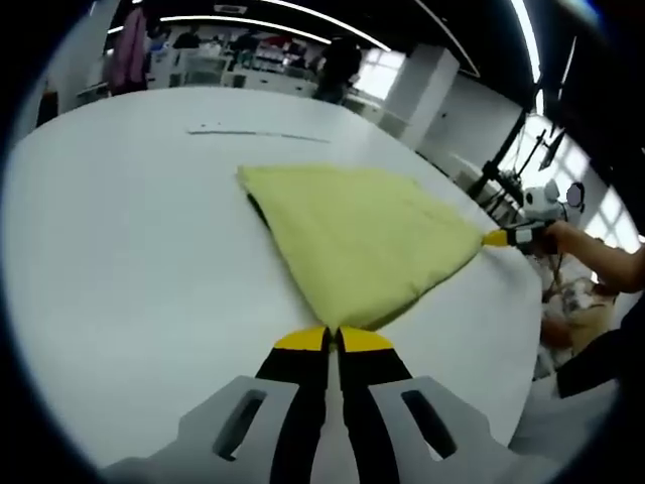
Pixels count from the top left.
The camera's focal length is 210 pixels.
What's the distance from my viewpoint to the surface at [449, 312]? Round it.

19 centimeters.

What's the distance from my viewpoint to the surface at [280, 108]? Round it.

54 centimeters.

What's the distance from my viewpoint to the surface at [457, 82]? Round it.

343 centimeters.

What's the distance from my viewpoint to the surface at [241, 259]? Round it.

15 centimeters.

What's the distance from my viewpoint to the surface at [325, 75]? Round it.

183 centimeters.

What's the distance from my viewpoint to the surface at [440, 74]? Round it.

298 centimeters.

